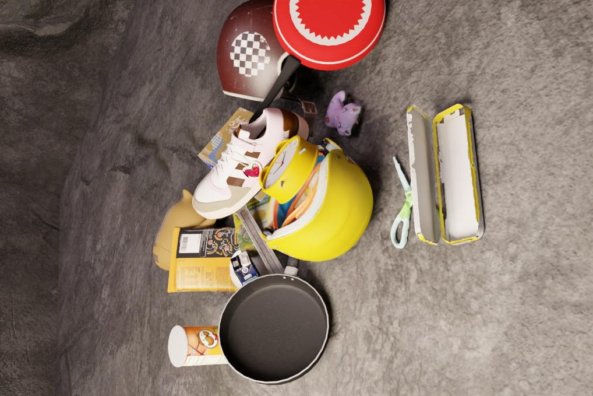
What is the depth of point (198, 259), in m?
1.261
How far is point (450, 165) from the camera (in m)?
0.723
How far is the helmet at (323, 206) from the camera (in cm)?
93.7
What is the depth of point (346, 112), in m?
1.002
